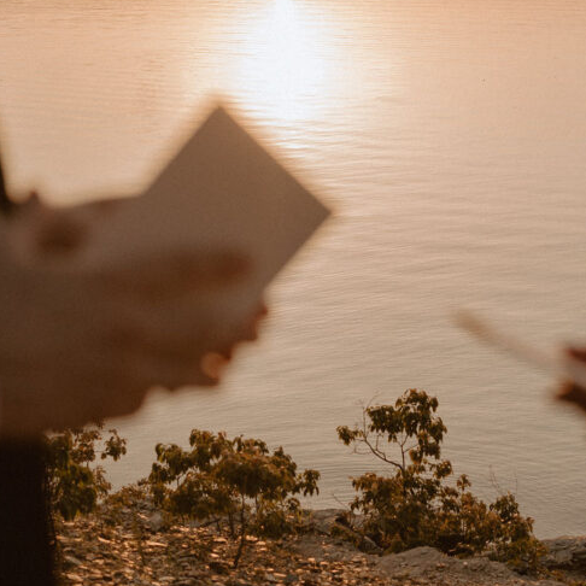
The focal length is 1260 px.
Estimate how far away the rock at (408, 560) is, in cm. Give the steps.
Endpoints: (380, 570), (444, 554)
True size ~ 26.7 cm
Size in the image = sqrt((444 - 380)**2 + (570 - 554)**2) = 66 px
Distance from the camera = focal length * true size / size in the image = 1260 * 26.7 / 66 = 509.7 cm
